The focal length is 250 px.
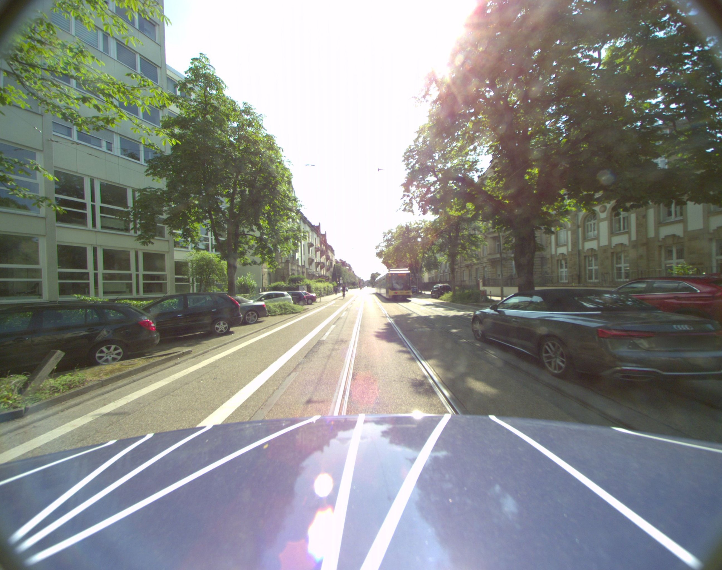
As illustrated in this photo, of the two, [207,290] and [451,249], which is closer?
[207,290]

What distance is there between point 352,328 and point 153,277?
16195mm

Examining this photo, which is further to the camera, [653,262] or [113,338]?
[653,262]

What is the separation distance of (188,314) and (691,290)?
1431 centimetres

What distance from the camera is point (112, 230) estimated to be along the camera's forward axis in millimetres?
14532

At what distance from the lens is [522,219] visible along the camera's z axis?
1233cm

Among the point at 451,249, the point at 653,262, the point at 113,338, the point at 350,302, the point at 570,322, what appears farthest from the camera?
the point at 350,302

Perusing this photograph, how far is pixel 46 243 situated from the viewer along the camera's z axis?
11.2 meters

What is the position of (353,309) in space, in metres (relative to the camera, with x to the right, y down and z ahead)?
(-0.66, 1.59, 18.26)

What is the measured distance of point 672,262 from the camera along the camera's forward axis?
15867 mm

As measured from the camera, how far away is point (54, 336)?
5.11m

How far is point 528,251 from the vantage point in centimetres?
1371

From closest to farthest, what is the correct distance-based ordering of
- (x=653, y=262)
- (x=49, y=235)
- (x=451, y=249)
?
(x=49, y=235)
(x=653, y=262)
(x=451, y=249)

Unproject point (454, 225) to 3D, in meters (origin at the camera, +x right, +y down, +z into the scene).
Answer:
(8.60, -5.84, 23.74)

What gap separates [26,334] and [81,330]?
4.31ft

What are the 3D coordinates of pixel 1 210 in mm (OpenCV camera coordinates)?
(-14724, -3144, 10356)

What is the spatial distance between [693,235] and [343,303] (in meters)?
24.4

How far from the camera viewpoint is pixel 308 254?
5572 centimetres

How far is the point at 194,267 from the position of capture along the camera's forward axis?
21876 millimetres

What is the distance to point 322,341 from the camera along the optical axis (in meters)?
8.16

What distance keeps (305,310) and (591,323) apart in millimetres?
16463

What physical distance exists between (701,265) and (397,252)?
3153cm

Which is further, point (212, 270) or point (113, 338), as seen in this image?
point (212, 270)
